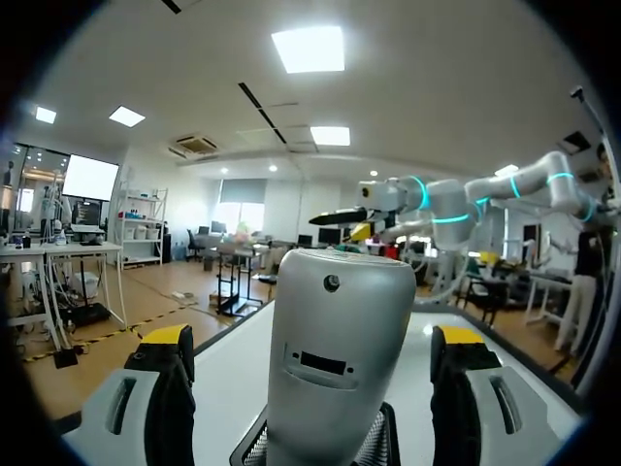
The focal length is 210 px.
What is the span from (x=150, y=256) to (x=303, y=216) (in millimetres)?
3971

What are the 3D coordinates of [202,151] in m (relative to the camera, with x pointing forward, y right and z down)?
(3.739, -2.487, -1.949)

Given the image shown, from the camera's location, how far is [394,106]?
2.01m

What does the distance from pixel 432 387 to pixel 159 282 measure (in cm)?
363.8

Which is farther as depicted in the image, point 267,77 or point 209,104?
point 209,104

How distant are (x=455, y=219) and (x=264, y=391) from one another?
1.671ft

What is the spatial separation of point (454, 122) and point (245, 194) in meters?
5.05

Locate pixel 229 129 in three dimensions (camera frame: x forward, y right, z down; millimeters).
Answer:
(2873, -1437, -1857)

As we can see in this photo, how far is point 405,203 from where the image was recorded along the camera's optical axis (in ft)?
1.51

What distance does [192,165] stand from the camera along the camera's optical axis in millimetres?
4214

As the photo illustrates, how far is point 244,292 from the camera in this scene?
2.84 m

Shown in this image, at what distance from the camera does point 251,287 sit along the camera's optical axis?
3.29 m

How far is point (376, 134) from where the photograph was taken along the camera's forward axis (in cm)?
281.1

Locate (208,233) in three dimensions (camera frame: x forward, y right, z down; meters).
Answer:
(5.340, -3.071, -0.197)

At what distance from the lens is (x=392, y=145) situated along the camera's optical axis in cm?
306.7

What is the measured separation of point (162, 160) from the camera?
12.188ft

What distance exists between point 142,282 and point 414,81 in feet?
14.70

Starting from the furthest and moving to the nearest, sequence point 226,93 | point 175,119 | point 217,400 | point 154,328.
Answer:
point 175,119 > point 226,93 > point 154,328 > point 217,400

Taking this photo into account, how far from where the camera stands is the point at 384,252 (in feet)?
13.04

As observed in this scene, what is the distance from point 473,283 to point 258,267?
166.24 inches

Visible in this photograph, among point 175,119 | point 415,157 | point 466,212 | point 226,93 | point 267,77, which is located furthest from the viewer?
point 415,157

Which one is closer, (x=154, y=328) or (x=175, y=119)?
(x=154, y=328)
